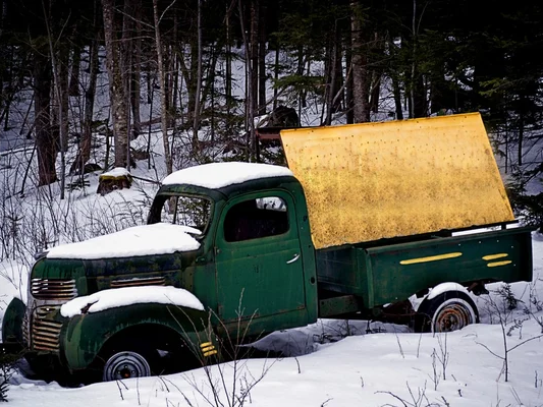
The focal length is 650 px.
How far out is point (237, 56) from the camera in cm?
2134

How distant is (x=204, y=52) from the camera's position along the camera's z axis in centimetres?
2456

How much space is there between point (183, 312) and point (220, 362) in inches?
27.4

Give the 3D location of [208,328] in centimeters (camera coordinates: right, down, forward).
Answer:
(-56, 110, 573)

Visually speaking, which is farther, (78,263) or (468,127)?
(468,127)

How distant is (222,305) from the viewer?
605cm

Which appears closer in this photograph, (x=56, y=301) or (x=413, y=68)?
(x=56, y=301)

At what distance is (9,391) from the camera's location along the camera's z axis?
5153mm

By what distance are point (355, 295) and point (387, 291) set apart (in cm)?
33

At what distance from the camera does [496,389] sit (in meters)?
4.90

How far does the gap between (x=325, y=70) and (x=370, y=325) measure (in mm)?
15424

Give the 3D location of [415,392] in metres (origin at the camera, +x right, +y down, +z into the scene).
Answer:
(1.07, 1.40, 4.84)

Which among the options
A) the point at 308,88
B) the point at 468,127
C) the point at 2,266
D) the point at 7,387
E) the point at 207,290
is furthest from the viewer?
the point at 308,88

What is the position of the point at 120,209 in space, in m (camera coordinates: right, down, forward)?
(-3.53, 0.13, 15.26)

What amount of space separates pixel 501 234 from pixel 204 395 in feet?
12.7

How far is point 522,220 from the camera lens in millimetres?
11509

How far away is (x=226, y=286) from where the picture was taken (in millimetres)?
6052

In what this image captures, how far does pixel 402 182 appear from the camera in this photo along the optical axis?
6957 mm

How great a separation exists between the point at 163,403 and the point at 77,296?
1.45m

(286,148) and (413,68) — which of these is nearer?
(286,148)

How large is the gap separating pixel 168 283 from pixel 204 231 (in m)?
0.59

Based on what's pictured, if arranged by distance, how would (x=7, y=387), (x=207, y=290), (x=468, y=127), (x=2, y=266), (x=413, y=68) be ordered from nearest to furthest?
(x=7, y=387), (x=207, y=290), (x=468, y=127), (x=2, y=266), (x=413, y=68)

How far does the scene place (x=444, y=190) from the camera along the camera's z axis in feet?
23.3
